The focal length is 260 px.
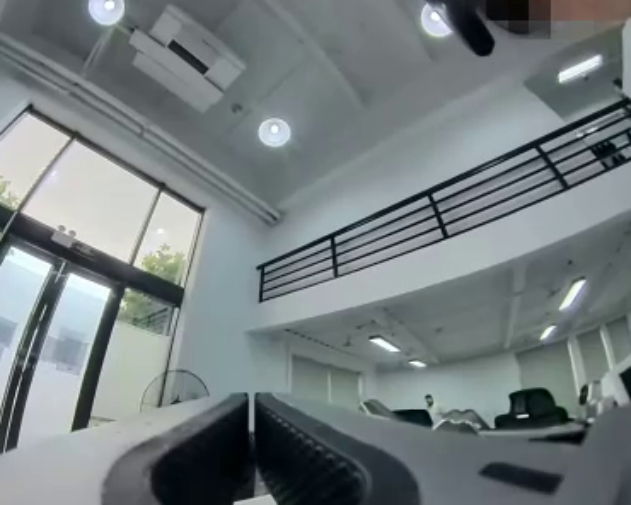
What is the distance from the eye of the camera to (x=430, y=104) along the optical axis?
4255 mm

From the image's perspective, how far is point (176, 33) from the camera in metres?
2.62

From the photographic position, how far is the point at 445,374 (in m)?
6.68

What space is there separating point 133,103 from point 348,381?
8.17 m

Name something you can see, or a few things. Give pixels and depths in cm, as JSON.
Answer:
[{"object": "mezzanine railing", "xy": [466, 191], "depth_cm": 349.3}]

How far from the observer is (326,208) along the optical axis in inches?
189.42

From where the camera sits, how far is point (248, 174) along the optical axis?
5514mm

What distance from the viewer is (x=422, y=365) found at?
6894 mm

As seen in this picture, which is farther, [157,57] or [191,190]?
[191,190]

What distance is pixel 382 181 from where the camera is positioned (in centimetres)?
436.3

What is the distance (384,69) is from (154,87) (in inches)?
170.38

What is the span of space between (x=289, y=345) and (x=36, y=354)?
426.7 centimetres

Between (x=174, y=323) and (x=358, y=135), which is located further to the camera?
(x=358, y=135)

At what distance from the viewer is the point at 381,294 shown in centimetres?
328.9

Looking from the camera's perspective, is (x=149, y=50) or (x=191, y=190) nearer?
(x=149, y=50)

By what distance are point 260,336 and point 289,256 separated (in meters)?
1.55

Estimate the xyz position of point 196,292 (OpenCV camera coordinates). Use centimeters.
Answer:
(-181.5, 63.0, 364.4)

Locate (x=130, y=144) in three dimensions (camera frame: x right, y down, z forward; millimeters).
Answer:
(-2963, -1886, 3356)
